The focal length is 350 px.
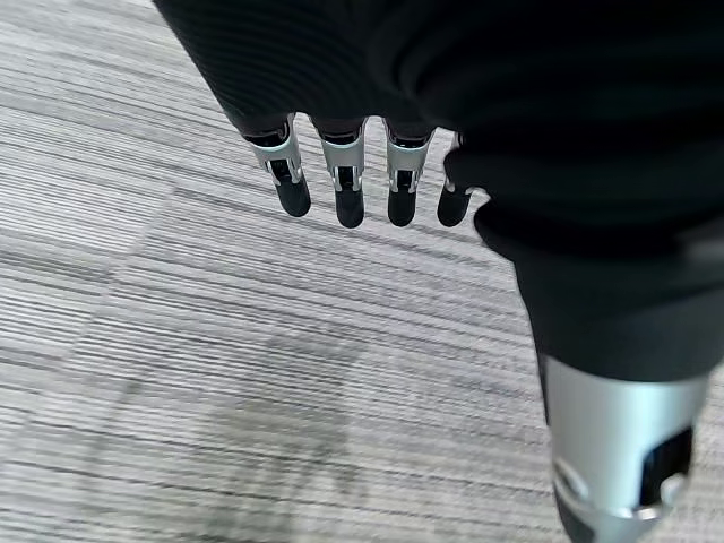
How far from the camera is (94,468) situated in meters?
0.230

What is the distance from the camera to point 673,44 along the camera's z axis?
40 mm

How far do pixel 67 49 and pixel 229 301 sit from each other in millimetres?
439

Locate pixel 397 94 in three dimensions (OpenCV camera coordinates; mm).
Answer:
(6, -41, 73)

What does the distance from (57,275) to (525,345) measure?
17.31 inches

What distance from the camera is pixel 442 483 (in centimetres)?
28.3

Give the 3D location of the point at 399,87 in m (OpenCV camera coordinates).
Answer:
(0.006, -0.038, 0.066)

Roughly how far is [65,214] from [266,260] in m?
0.181

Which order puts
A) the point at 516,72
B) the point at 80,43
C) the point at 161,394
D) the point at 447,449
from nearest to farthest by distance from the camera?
the point at 516,72 → the point at 161,394 → the point at 447,449 → the point at 80,43

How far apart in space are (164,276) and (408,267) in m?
0.242

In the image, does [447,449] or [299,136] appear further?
[299,136]

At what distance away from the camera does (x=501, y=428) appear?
322mm

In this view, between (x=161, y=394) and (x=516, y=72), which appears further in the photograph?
(x=161, y=394)

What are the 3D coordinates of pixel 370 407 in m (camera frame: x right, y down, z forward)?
(0.000, 0.099, 0.300)

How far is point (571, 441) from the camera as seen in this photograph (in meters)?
0.071

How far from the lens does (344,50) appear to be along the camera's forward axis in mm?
68

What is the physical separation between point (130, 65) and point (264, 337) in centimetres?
43.4

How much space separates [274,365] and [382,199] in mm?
256

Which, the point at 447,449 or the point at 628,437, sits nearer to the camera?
the point at 628,437

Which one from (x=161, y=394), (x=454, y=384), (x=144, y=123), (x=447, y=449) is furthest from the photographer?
(x=144, y=123)

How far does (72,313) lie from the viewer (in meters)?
0.278

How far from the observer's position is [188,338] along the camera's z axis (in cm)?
29.2

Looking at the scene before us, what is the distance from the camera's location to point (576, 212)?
0.054 metres
